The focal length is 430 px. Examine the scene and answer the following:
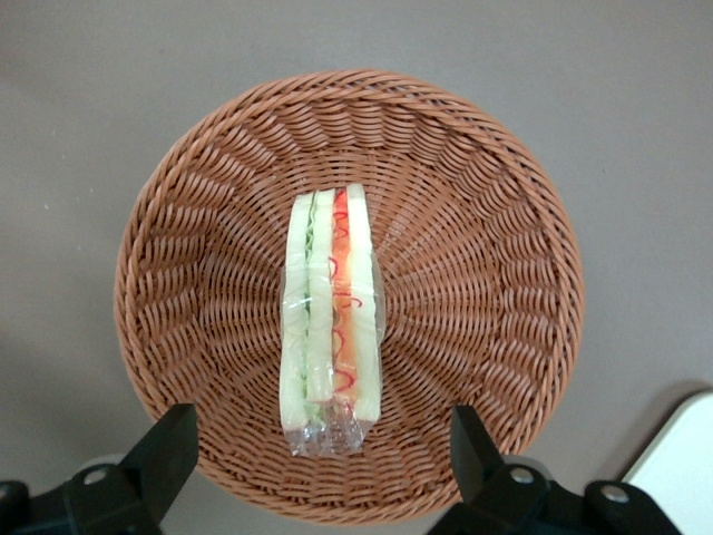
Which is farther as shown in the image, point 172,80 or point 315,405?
point 172,80

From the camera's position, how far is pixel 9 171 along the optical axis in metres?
0.31

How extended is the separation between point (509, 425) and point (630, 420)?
129 millimetres

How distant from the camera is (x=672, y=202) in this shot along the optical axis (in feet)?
1.03

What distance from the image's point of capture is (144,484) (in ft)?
0.37

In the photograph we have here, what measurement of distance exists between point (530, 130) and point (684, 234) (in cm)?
14.0

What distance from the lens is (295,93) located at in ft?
0.81

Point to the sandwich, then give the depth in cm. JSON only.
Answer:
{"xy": [331, 314], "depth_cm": 21.4}

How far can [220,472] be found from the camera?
28.8 centimetres

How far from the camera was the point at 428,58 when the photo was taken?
0.30m

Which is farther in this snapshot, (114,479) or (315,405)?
(315,405)

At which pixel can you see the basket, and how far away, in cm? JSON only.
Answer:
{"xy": [479, 256], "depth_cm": 30.3}

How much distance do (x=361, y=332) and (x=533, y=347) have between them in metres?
0.14

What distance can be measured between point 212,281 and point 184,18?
181 mm

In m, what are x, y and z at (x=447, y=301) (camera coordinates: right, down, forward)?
(0.062, 0.020, 0.307)

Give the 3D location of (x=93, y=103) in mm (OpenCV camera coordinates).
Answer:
(-187, -119, 301)

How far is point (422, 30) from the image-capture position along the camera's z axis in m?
0.29

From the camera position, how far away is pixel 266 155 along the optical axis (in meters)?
0.29

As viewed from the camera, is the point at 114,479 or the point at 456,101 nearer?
the point at 114,479
